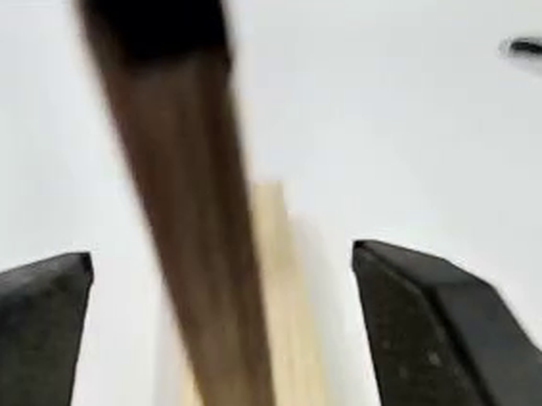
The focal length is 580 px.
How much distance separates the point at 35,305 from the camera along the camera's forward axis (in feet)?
0.234

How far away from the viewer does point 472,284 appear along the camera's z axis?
0.254ft

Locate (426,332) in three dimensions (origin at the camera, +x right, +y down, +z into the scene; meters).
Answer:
(0.019, 0.016, 0.074)

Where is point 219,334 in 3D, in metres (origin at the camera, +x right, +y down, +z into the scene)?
(-0.006, 0.015, 0.067)

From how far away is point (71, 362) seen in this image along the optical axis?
8.4 cm

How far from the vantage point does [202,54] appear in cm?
4.6

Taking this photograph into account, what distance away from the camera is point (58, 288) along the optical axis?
79mm

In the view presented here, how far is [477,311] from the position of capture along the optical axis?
2.85 inches

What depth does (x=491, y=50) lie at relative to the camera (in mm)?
413

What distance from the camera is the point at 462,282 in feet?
0.254

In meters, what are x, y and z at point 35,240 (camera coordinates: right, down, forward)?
(-0.097, 0.015, 0.228)

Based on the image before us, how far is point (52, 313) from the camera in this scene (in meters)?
0.076

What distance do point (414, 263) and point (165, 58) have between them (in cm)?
5.2
